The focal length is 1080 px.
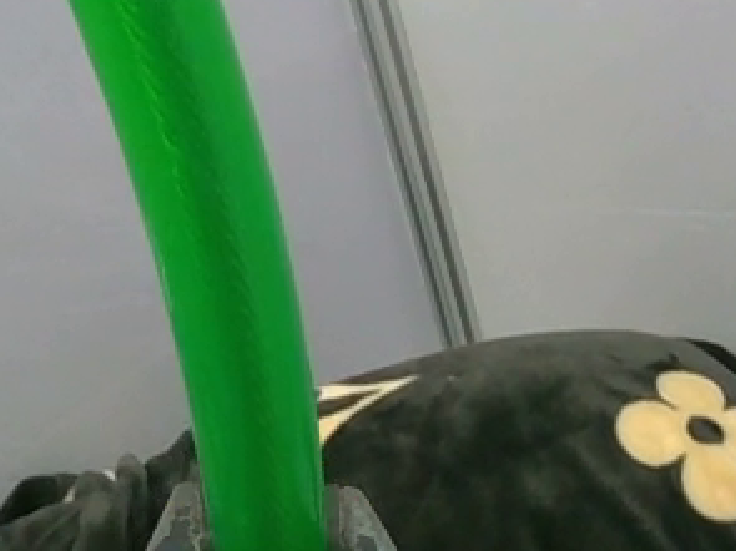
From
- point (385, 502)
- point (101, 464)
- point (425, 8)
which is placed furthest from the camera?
point (425, 8)

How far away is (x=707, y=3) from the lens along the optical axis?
740 mm

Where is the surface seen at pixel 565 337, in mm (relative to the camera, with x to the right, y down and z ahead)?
(131, 43, 735)

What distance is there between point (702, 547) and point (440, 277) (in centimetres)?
50.2

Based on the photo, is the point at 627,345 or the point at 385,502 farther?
the point at 627,345

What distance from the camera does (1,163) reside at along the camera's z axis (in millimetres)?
820

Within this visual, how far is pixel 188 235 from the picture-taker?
0.099m

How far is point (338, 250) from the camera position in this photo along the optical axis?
1.002 metres

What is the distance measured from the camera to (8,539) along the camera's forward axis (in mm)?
726

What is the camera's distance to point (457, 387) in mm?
683

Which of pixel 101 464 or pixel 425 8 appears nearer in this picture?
pixel 101 464

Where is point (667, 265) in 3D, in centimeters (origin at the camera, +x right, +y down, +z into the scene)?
(22.9, -0.6, 85.1)

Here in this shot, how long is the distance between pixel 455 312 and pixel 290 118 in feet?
0.834

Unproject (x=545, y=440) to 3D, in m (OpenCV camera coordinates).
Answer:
(0.101, 0.096, 0.625)

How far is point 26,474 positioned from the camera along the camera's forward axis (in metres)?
0.846

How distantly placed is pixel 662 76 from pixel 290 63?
325 mm

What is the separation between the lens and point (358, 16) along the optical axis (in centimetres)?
99.1

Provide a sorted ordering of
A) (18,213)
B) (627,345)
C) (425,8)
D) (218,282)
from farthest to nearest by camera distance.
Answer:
1. (425,8)
2. (18,213)
3. (627,345)
4. (218,282)

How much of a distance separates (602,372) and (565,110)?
274mm

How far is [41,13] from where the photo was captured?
2.722 ft

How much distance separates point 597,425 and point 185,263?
0.557 metres
